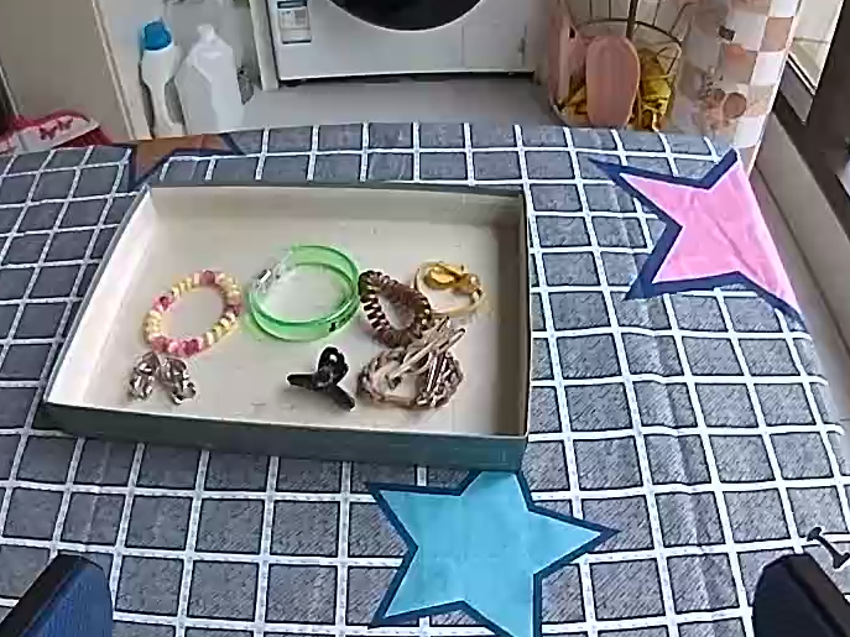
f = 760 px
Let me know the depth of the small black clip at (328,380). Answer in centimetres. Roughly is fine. About 45 cm
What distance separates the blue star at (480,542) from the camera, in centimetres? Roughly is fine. About 40 cm
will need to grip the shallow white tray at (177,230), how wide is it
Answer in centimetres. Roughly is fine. About 30 cm
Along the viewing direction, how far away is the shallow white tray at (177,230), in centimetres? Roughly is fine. About 57 cm
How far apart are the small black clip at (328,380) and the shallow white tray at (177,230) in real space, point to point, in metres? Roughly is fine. About 0.21 m
